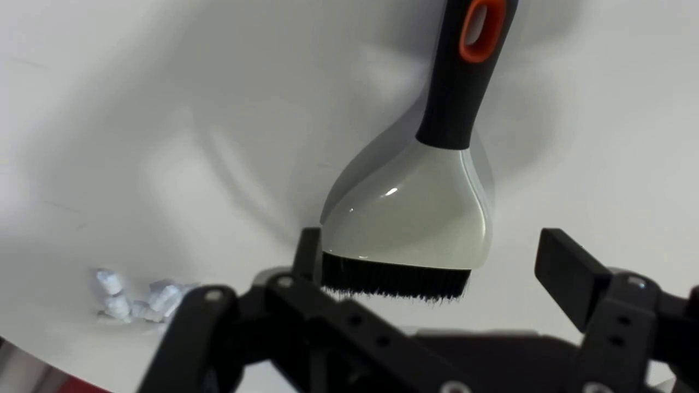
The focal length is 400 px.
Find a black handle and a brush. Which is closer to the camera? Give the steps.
Black handle: pixel (464, 60), depth ~ 22.0 cm
Brush: pixel (406, 236), depth ~ 31.4 cm
Compare the depths: 22.0 < 31.4
Answer: black handle
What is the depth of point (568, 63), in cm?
24.9
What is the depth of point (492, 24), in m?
0.209
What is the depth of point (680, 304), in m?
0.112
